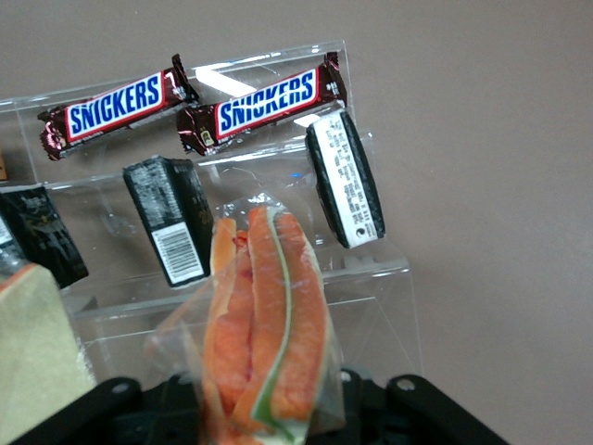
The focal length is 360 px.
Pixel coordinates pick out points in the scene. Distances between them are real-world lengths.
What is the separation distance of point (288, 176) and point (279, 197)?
0.021 metres

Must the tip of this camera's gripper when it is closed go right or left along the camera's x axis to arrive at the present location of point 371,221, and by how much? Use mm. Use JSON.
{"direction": "right", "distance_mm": 49}

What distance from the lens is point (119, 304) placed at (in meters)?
0.351

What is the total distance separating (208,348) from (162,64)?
0.302 meters

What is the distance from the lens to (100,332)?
1.176 feet

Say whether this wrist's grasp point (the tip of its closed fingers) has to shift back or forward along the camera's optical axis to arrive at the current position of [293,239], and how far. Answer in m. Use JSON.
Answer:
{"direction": "back", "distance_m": 0.021}

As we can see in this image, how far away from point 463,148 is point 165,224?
27.2 centimetres

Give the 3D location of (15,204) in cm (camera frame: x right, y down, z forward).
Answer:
(-17.2, -1.1, 21.3)

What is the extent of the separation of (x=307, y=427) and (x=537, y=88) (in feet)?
1.199

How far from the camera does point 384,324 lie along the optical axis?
0.353 metres

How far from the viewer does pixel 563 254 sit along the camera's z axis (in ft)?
1.123

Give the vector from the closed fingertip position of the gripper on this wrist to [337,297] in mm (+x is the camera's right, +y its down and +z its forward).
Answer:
(46, 19, 195)

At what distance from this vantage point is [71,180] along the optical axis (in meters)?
0.335

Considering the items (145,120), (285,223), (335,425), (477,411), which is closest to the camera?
(335,425)

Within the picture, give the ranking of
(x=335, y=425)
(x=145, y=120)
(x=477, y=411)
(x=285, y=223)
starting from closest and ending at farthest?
(x=335, y=425) < (x=285, y=223) < (x=145, y=120) < (x=477, y=411)

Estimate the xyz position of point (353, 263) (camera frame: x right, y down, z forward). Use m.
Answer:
(0.051, 0.039, 0.343)

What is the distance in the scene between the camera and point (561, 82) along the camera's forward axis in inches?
12.72

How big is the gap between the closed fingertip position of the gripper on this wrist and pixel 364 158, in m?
0.108

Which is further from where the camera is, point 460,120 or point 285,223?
point 460,120

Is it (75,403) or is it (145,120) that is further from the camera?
(145,120)

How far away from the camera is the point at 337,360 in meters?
0.107

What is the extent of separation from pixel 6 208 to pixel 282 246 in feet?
0.597

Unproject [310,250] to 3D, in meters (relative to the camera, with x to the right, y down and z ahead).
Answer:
(0.004, 0.010, 0.134)

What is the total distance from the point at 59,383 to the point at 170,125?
0.750 feet

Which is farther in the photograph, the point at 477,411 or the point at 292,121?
the point at 477,411

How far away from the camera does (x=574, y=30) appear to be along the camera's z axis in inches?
12.51

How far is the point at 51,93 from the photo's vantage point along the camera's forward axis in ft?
1.078
